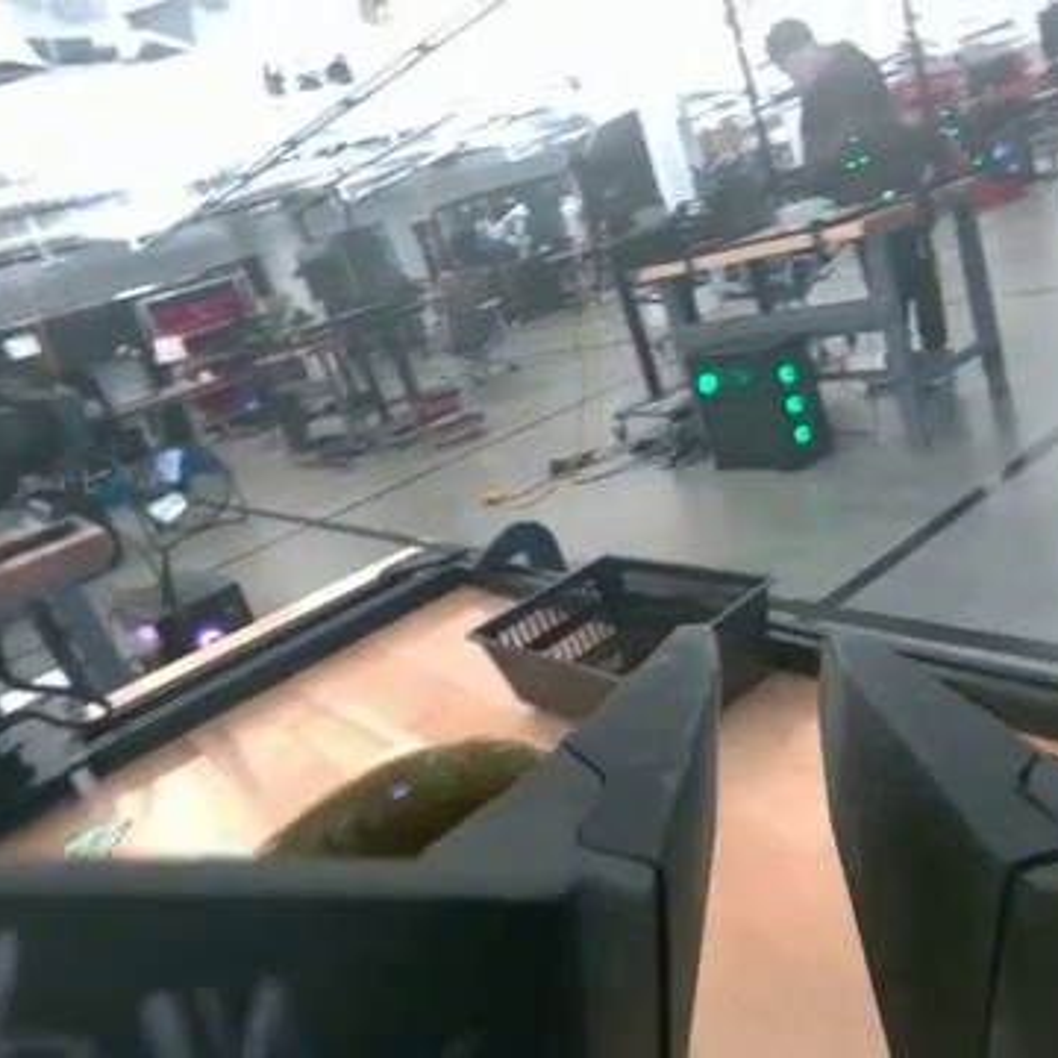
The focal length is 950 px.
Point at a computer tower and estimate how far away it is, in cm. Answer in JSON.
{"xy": [750, 380], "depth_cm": 383.5}
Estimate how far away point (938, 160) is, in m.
3.688
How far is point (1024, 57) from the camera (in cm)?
346.2
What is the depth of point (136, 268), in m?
4.200
